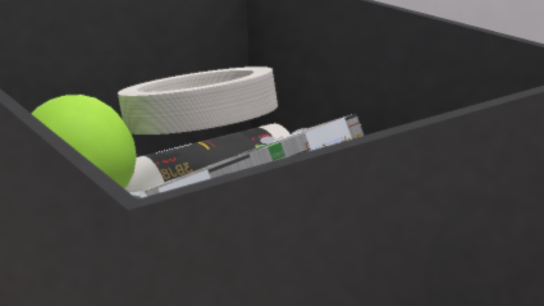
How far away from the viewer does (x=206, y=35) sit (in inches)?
29.33

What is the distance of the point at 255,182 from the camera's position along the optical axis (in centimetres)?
32.1

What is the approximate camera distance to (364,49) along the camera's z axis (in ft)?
2.06

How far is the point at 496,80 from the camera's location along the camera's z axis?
523 millimetres

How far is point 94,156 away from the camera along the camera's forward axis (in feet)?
1.56

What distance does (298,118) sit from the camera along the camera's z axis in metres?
0.73

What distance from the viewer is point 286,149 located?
52.2 cm
